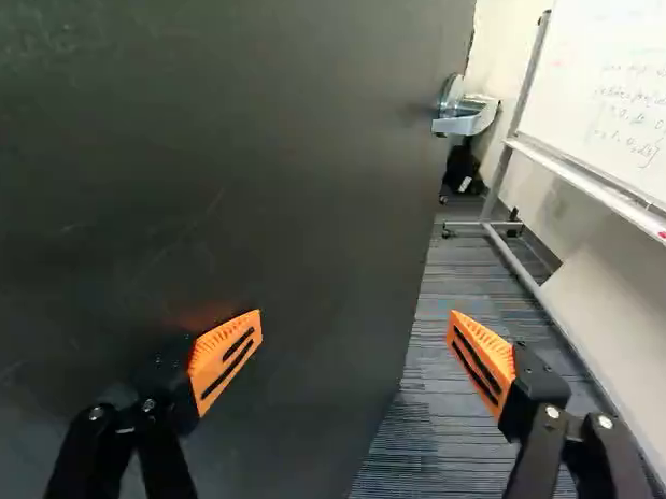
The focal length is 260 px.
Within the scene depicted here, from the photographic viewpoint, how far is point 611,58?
2.773ft

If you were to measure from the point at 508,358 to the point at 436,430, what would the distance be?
3.260ft

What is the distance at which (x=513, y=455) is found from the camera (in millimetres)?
787

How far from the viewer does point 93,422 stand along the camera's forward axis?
0.095m

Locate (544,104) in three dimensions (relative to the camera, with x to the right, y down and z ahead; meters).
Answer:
(1.016, -0.695, 1.193)

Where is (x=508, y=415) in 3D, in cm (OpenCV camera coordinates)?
(7.9, 7.5, 10.7)

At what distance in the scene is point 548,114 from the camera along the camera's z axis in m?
1.168

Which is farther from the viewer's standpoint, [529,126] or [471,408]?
[529,126]

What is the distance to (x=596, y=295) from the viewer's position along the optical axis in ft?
3.294

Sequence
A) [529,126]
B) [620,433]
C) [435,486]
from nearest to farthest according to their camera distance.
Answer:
1. [620,433]
2. [435,486]
3. [529,126]

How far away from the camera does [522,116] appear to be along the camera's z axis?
1367mm

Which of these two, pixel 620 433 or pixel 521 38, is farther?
pixel 521 38

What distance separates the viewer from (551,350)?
1.075 metres

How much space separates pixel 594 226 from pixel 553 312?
477mm

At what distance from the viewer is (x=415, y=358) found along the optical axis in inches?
43.22

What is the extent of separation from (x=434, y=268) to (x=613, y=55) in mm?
1143

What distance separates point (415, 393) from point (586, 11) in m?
1.676

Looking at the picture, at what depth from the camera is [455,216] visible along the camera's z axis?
6.852 ft

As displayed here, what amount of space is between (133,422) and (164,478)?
0.031 meters

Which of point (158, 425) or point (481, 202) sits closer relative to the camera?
point (158, 425)

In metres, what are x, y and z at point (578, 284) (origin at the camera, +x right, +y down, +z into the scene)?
(1.119, 0.158, 1.098)

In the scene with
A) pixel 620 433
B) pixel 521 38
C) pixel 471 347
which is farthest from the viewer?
pixel 521 38

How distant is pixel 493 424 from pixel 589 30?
1.559 metres
